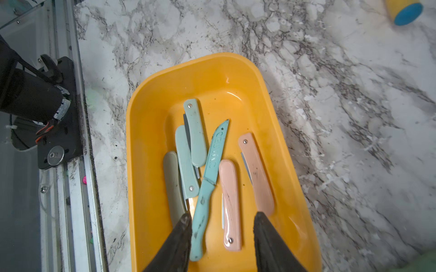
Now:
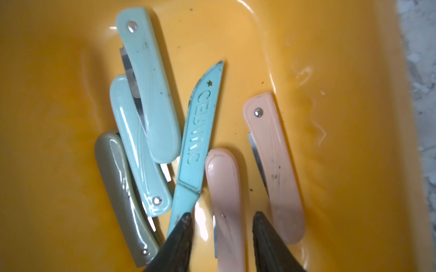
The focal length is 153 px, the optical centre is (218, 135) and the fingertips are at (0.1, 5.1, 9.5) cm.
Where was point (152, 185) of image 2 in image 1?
[189, 179]
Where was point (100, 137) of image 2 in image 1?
[166, 153]
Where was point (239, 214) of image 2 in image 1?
[236, 195]
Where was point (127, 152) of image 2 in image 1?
[179, 161]
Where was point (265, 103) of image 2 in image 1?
[248, 137]
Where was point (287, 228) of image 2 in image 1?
[263, 202]
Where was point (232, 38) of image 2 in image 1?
[233, 110]
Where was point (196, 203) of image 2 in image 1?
[213, 190]
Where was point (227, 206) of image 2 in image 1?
[230, 189]
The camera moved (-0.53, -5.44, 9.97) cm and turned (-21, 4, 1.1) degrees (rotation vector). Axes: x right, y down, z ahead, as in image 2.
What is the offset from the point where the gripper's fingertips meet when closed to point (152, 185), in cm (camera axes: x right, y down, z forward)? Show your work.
Same point in image 1: (189, 179)
Lens distortion: small
With the camera's turn undone = (189, 179) rotated by (21, -4, -1.1) degrees = (179, 123)
Parallax in y = 123 - 185 = -62 px
Pixels from centre = 123 - 135 = -12 px
Depth = (focal length * move down - pixels from centre * move ahead) / parallax = (153 * (-5.44) - (-12) * 9.97) / (-62) = (-832.32 - (-119.64)) / (-62) = -712.68 / (-62) = 11.5 cm
Right of the camera ~ -5.0 cm
Down from the camera ~ 3.5 cm
Offset = (right, down, depth) - fingertips = (-5.0, 3.5, 11.5) - (0.1, 5.1, 9.5) = (-5.1, -1.6, 2.0) cm
Between the fingers? no
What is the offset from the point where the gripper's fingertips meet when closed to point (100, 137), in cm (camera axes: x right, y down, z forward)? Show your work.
Same point in image 1: (166, 153)
Lens distortion: small
With the camera's turn undone = (166, 153) rotated by (21, -4, -1.1) degrees = (152, 97)
Parallax in x = 152 - 100 = 52 px
Pixels from centre = 152 - 218 = -66 px
Depth = (focal length * move right - pixels from centre * move ahead) / parallax = (153 * (-0.53) - (-66) * 9.97) / 52 = (-81.09 - (-658.02)) / 52 = 576.93 / 52 = 11.1 cm
Right of the camera = (x - centre x) * depth / focal length = (100 - 218) * 11.1 / 153 = -8.6 cm
Down from the camera = (y - centre y) * depth / focal length = (137 - 135) * 11.1 / 153 = 0.1 cm
Offset = (right, down, depth) - fingertips = (-8.6, 0.1, 11.1) - (0.1, 5.1, 9.5) = (-8.7, -5.0, 1.6) cm
Between the fingers? no
